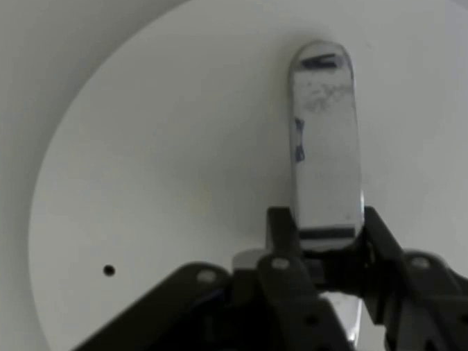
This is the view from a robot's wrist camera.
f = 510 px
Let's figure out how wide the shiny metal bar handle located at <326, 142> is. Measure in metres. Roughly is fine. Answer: 0.02 metres.
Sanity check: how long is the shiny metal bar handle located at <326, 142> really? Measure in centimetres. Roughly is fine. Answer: 7 centimetres.
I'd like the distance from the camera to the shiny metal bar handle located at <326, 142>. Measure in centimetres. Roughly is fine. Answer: 17 centimetres.
